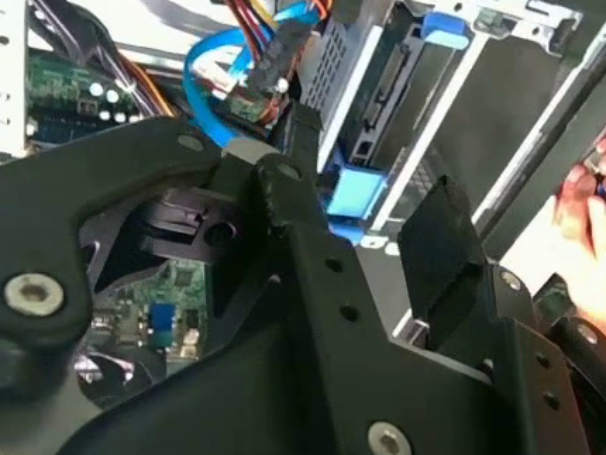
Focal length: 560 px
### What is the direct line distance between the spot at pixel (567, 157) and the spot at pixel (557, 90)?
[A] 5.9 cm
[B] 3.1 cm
[B]

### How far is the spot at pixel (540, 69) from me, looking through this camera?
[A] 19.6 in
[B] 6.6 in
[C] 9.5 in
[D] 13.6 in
[C]

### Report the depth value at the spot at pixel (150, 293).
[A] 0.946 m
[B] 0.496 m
[B]

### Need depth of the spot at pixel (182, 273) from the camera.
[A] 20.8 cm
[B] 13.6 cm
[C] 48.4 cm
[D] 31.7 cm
[C]

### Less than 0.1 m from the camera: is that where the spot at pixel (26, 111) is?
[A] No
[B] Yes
[A]

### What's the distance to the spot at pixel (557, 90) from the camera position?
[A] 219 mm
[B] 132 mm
[A]

